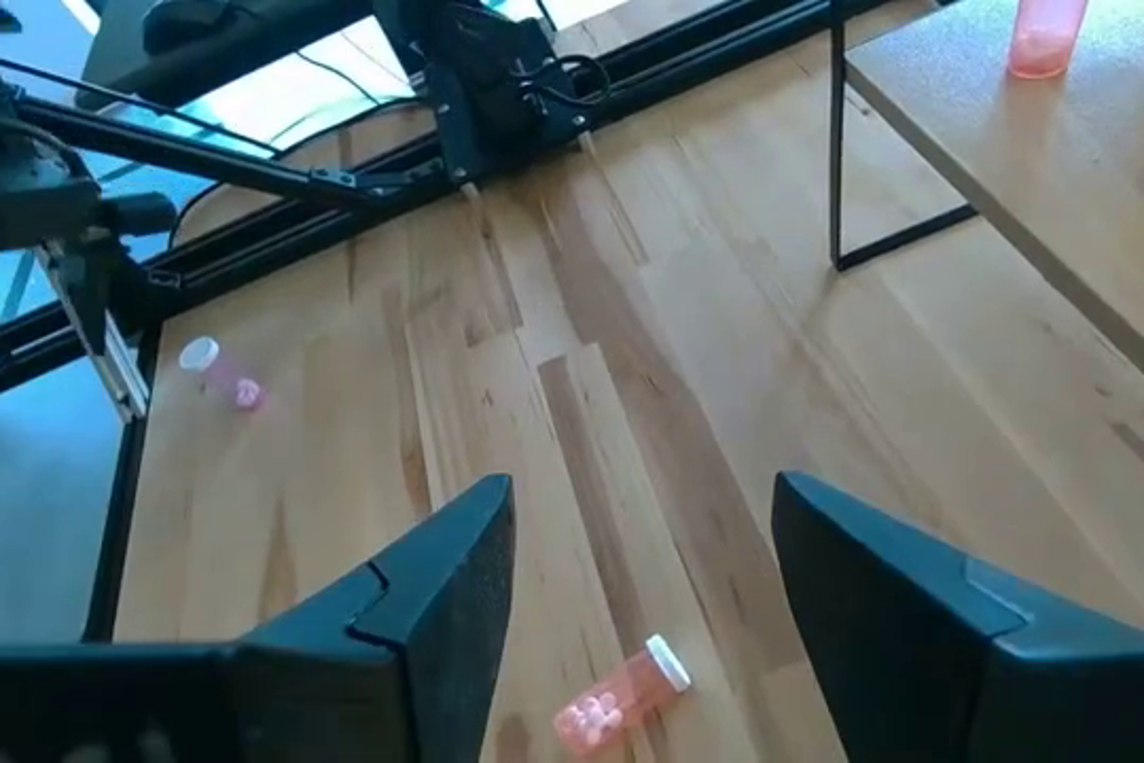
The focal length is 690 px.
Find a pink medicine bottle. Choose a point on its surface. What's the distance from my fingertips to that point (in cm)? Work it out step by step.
Where the fingertips would meet: at (656, 499), depth: about 10.9 cm
Pink medicine bottle: at (645, 685), depth: about 32.8 cm
Forward = object depth - fingertip depth = 32.8 - 10.9 = 21.9 cm
Right of the fingertips: about 1.6 cm
Down from the fingertips: about 12.7 cm
Total distance = sqrt(forward^2 + right^2 + down^2) = sqrt(21.9^2 + 1.6^2 + 12.7^2) = 25.4 cm
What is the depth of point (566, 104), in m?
0.572
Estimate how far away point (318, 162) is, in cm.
68.0
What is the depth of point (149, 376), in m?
0.568
